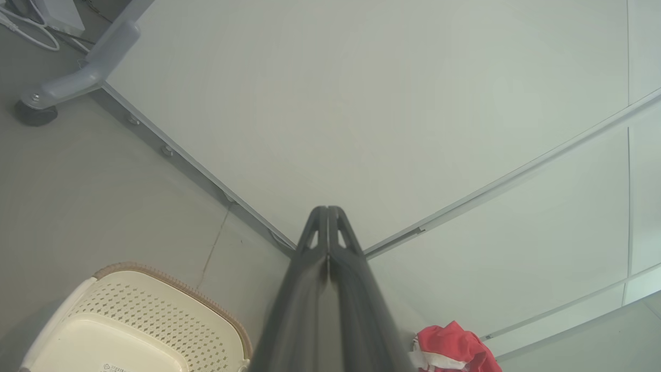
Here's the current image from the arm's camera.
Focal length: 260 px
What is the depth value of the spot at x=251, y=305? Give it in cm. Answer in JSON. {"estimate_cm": 74.1}
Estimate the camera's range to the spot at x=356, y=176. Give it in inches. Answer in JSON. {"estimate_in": 32.7}
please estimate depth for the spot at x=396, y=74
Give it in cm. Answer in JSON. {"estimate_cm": 65.2}
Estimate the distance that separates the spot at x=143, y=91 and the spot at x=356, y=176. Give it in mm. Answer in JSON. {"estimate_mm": 614}
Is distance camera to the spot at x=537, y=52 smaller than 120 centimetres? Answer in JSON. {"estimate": true}
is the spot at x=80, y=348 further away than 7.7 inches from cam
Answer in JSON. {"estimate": true}
